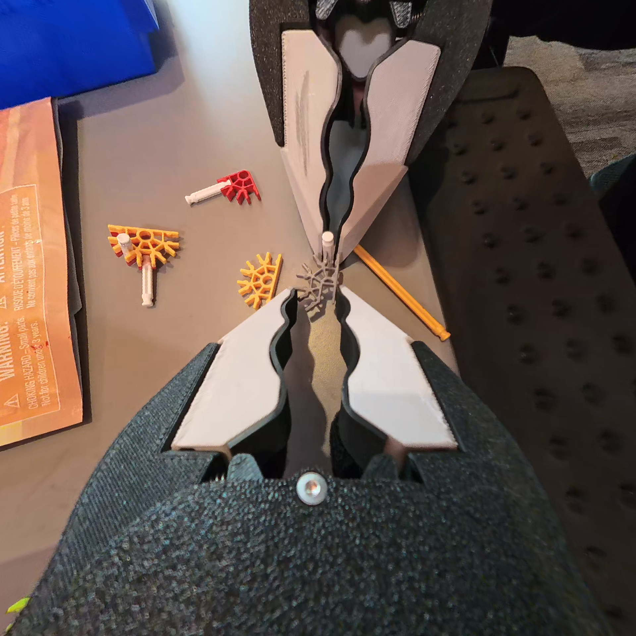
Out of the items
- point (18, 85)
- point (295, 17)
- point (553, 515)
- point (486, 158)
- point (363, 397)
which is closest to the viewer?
point (553, 515)

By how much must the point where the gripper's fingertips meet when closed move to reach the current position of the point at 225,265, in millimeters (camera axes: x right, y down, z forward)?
(-61, -19, 24)

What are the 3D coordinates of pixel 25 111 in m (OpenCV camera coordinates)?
(-0.211, -0.149, 0.192)

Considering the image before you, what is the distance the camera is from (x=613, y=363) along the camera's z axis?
0.430ft

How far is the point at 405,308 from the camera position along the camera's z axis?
6.45 inches

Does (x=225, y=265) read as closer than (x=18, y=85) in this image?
Yes

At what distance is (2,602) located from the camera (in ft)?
0.441

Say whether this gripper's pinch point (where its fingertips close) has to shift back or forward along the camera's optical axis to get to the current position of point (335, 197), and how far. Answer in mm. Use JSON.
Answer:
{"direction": "forward", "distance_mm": 34}

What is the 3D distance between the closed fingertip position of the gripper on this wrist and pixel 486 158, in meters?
0.134

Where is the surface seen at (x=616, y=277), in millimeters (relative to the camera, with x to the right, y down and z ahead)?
(159, -22, 142)

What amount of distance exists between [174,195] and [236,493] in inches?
8.08

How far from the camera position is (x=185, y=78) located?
0.219m

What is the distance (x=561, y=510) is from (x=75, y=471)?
0.244 meters

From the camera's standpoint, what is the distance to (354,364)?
0.101m

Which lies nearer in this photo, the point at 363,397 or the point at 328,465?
the point at 363,397

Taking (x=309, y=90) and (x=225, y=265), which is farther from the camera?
(x=225, y=265)

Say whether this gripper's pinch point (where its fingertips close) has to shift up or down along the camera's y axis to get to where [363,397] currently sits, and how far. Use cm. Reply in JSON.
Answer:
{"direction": "down", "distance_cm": 3.8}

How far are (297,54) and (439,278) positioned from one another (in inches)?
5.09

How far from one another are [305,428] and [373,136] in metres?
0.151

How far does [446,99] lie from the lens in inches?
4.37

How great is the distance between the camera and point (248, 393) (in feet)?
0.247

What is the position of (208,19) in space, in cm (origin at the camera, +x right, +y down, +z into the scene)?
(-9.6, -26.2, 23.5)

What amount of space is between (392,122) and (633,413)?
6.88 inches

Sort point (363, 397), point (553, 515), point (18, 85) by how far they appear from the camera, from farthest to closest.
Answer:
point (18, 85)
point (363, 397)
point (553, 515)

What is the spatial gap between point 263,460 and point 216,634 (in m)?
0.038

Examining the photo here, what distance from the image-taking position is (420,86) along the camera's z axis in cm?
11.0

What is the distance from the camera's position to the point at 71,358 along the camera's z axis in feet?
0.510
